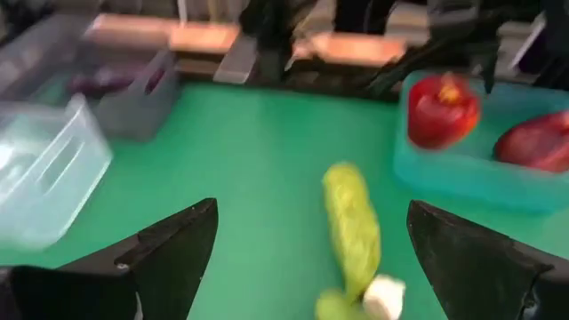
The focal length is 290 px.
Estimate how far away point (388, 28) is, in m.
0.53
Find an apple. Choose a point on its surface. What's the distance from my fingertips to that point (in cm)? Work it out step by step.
Where the fingertips would meet: pixel (313, 213), depth ≈ 11.0 cm
Apple: pixel (443, 111), depth ≈ 28.6 cm
Ahead = object depth − fingertip depth = 28.6 − 11.0 = 17.6 cm
Right of the fingertips ≈ 14.6 cm
Down from the fingertips ≈ -7.0 cm
Straight-line distance = √(ahead² + right² + down²) = √(17.6² + 14.6² + (-7.0)²) = 23.9 cm
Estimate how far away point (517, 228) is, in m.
0.29
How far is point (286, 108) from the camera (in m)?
0.41
